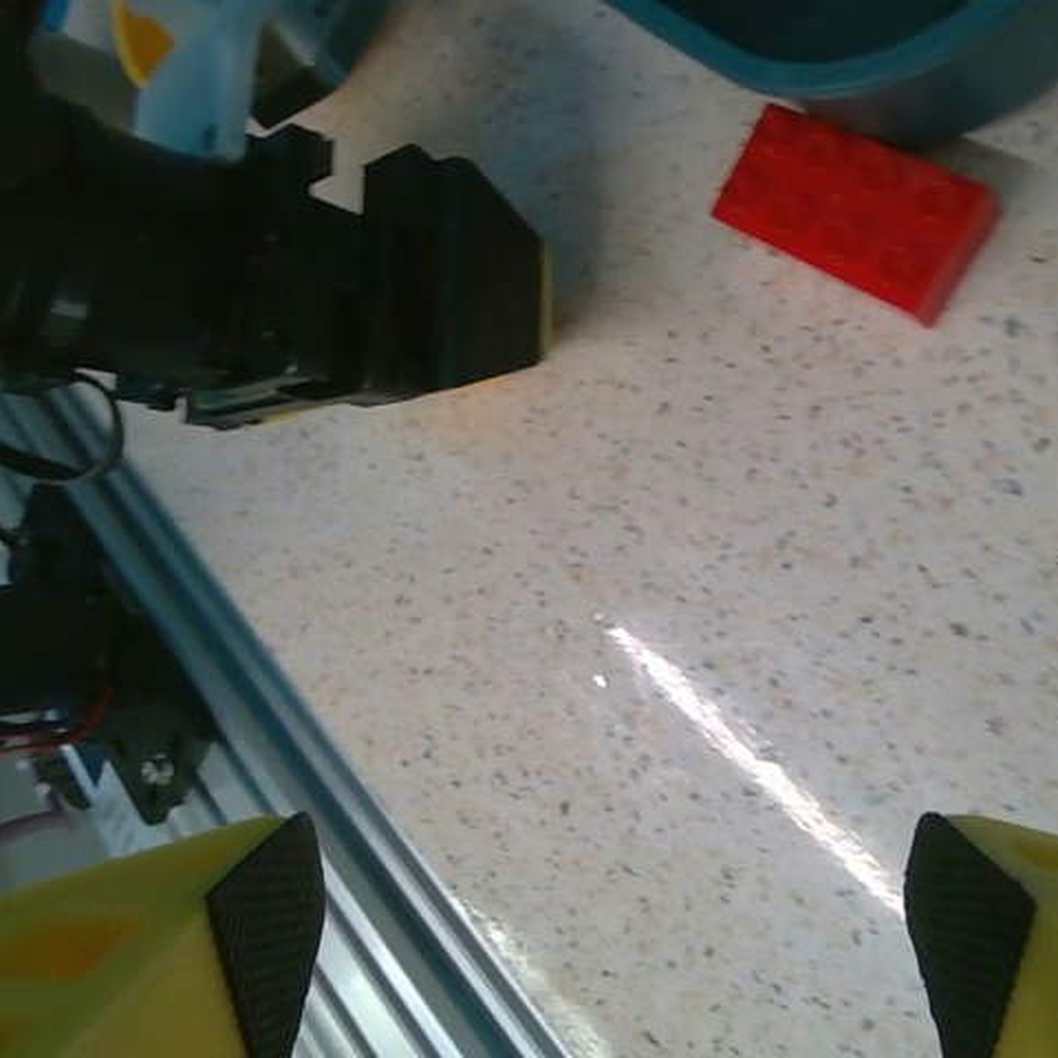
### Tell me how long the red lego near (865, 210) is, end to end.
~6.3 centimetres.

### how far apart the red lego near (865, 210) and the dark teal tray near (902, 71)
~5.1 centimetres.

### How far away from the viewer does the dark teal tray near (902, 71) sit?
~15.6 centimetres.

